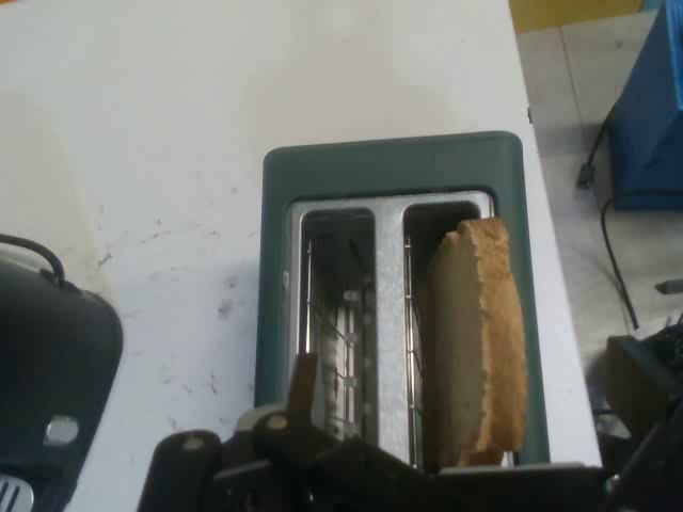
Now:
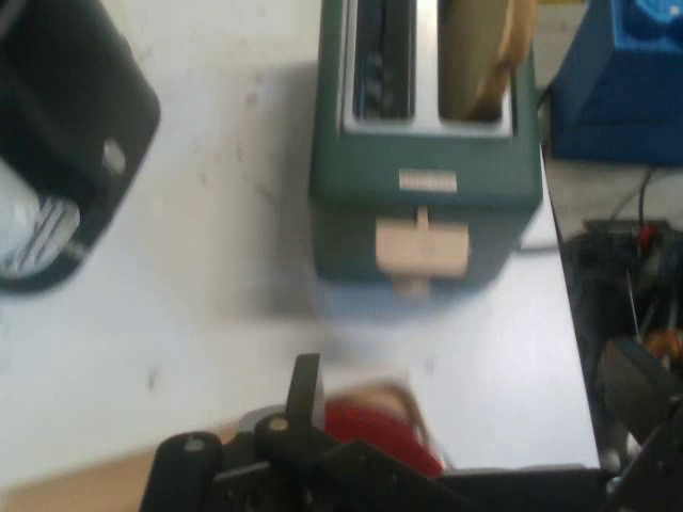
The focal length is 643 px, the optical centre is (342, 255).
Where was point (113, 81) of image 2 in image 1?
[45, 355]
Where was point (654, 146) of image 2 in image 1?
out of view
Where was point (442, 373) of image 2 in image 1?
out of view
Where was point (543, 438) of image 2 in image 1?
out of view
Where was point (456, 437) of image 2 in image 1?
out of view
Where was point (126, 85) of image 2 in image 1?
[65, 347]
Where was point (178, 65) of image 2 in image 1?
[143, 270]
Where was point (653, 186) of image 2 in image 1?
out of view
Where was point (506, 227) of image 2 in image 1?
out of view
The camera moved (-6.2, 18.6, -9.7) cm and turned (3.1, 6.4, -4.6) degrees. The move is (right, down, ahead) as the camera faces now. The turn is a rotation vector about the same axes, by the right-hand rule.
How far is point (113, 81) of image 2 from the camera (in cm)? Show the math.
Match in image 1: (45, 355)
Lens distortion: small
Corrected for the turn = (45, 355) rotated by (-3.1, -6.4, 4.6) degrees = (-60, 369)
Disparity in y = 369 - 81 = 288 px
Pixels from centre = 369 - 255 = 114 px
Depth = (focal length * move down - pixels from centre * move ahead) / disparity = (643 * 18.6 - 114 * (-9.7)) / 288 = (11959.8 - (-1105.8)) / 288 = 13065.6 / 288 = 45.4 cm
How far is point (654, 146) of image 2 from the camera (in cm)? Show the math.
Match in image 1: out of view, so can't triangulate
Estimated depth ≈ 106.7 cm
